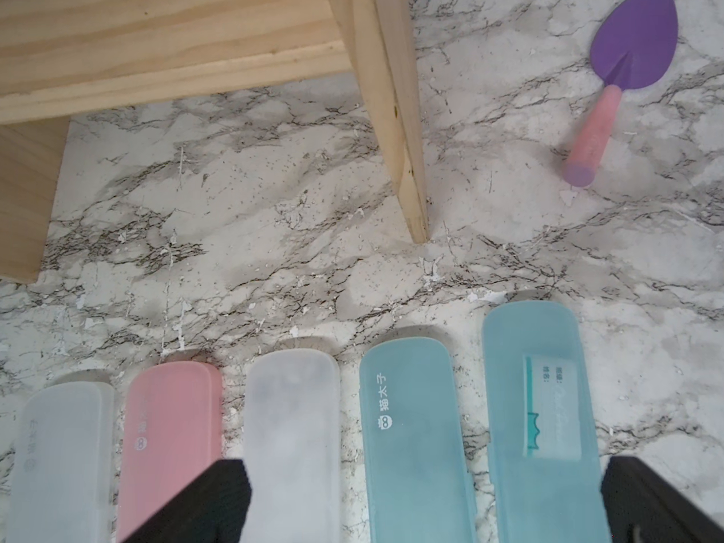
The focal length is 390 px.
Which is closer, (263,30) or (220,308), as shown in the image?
(263,30)

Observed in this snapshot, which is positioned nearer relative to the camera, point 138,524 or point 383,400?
point 383,400

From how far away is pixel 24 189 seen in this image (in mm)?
416

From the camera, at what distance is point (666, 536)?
0.068 m

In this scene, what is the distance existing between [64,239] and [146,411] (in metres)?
0.203

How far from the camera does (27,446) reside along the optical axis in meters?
0.378

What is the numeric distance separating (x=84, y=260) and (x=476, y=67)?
425mm

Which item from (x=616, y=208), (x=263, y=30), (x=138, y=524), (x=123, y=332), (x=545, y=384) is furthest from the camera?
(x=123, y=332)

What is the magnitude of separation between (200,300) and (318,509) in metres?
0.199

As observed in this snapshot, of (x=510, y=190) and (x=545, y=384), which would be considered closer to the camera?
(x=545, y=384)

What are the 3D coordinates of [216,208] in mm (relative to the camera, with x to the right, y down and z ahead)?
(-137, -58, 397)

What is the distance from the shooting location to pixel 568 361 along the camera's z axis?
272 mm

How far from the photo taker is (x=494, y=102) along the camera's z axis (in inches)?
13.99

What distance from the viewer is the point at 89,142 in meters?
0.454

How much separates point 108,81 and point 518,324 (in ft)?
0.916

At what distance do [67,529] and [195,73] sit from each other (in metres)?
0.376

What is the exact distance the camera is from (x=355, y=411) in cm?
32.0

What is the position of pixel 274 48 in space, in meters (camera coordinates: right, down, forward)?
(-0.031, -0.078, 0.148)

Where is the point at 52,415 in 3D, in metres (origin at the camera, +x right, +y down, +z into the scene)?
(-0.261, 0.115, 0.372)

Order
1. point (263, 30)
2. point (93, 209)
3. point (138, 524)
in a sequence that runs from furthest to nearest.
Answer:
point (93, 209) > point (138, 524) > point (263, 30)

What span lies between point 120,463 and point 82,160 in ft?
0.955

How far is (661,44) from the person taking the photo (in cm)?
31.8

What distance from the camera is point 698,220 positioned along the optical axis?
285mm
